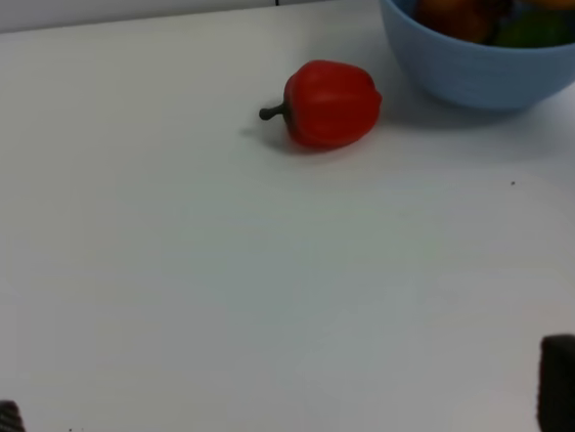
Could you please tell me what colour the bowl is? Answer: The bowl is blue.
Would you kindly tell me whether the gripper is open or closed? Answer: The gripper appears to be open, with its dark fingertips far apart at the lower left and right edges of the photo.
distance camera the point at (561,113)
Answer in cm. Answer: 53.9 centimetres
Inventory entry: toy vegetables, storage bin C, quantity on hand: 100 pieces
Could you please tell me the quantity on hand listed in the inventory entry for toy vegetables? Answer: The quantity on hand listed is 100 pieces.
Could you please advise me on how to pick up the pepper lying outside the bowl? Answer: Please grasp it gently around the middle of its body rather than by its thin stem, so that it doesn't slip or get damaged.
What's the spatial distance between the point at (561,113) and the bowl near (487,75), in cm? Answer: 13.3 centimetres
